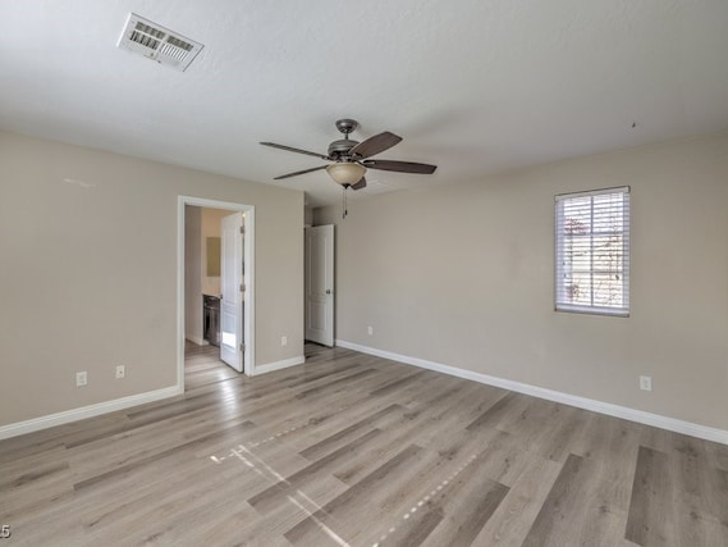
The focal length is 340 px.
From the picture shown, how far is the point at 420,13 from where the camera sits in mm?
1513

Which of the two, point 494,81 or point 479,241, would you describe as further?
point 479,241

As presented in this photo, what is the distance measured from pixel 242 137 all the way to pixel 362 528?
293 cm

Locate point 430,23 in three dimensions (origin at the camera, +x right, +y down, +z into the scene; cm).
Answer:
(30, -116, 158)

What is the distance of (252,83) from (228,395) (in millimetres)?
3082

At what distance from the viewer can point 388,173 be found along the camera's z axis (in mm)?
3977

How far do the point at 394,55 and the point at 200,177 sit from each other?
9.36 ft

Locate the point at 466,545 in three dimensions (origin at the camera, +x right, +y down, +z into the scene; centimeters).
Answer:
(52, 140, 176)

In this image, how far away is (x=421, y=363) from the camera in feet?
15.6

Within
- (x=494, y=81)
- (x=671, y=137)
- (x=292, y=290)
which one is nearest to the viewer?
(x=494, y=81)

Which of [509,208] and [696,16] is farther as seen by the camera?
[509,208]

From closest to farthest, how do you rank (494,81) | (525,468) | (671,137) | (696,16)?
(696,16)
(494,81)
(525,468)
(671,137)

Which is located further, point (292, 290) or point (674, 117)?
point (292, 290)

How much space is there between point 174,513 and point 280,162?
9.95 feet

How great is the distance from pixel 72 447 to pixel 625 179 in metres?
5.24

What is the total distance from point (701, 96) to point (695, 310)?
5.60ft

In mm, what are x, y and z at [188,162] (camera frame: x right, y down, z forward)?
(-1870, -1179, 3471)

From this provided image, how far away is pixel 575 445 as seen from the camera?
9.17 feet

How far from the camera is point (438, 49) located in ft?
5.77

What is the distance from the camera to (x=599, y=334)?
3.40 metres

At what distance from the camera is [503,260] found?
4001 millimetres

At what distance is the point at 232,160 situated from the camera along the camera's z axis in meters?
3.45

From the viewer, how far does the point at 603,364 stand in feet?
11.1
